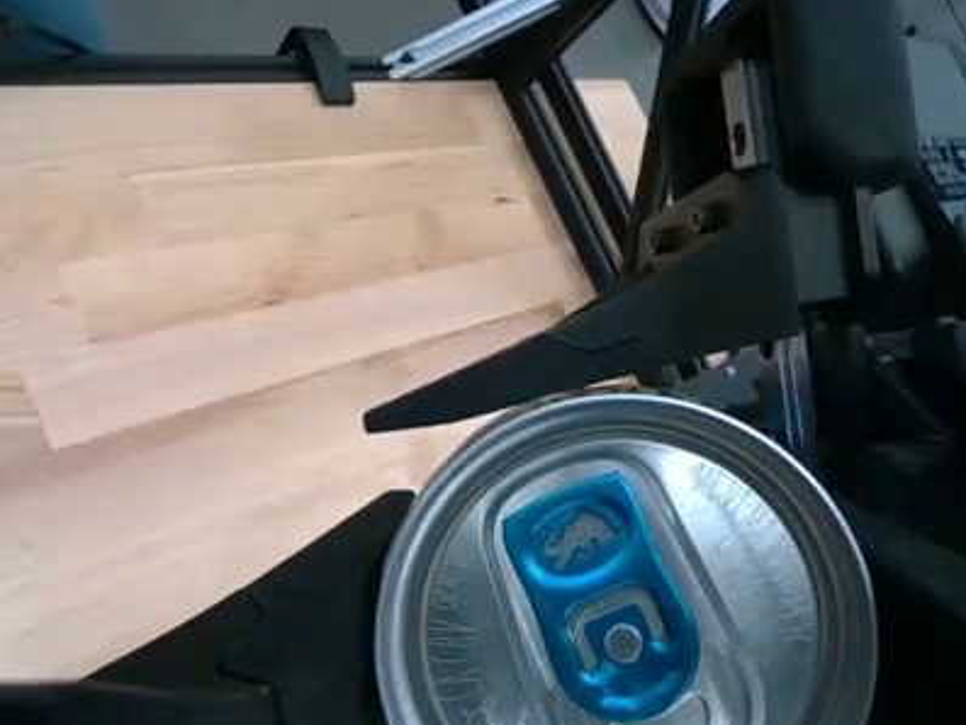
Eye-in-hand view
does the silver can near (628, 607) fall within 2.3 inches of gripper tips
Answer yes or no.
Yes
